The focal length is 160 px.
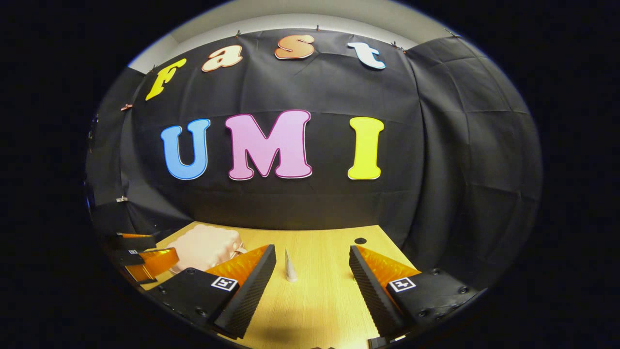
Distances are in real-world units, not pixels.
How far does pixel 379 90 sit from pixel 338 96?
8.75 inches

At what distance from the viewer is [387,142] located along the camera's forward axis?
646 millimetres

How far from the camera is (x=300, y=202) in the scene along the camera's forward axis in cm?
69.5

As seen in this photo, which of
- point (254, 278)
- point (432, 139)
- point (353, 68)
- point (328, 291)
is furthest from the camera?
point (432, 139)

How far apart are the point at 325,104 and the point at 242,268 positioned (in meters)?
0.670

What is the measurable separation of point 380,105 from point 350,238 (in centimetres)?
72.2

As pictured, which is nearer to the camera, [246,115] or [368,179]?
[246,115]

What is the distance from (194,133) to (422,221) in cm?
132.1

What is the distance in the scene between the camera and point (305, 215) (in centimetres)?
72.4

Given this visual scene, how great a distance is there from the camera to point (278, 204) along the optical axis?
695mm

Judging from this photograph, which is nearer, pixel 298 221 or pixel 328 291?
pixel 328 291

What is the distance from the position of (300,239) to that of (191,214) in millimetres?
659

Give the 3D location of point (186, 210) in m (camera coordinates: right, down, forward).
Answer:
(-0.733, 0.204, 0.681)

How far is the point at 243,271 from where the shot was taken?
0.087 metres

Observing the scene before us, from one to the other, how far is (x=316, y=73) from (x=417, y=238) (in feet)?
3.761

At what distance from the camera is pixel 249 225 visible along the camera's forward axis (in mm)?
743

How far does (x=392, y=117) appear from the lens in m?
0.618

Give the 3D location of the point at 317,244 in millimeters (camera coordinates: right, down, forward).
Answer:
(32, 327, 635)

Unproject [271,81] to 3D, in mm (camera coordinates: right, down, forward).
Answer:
(-173, -490, 543)

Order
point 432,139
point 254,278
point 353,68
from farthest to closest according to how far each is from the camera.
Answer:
point 432,139
point 353,68
point 254,278

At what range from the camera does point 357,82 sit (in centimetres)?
56.8

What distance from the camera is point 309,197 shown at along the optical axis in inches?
27.07
